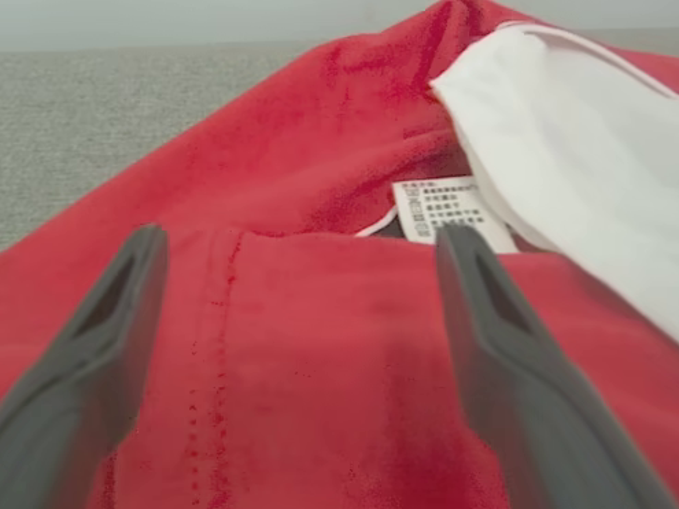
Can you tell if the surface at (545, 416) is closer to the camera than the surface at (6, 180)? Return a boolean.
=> True
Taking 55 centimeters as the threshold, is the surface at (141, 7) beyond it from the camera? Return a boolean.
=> False
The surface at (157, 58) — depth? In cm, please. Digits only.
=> 24.1
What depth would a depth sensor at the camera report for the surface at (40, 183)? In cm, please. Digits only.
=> 18.2
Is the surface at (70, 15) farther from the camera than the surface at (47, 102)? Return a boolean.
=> True
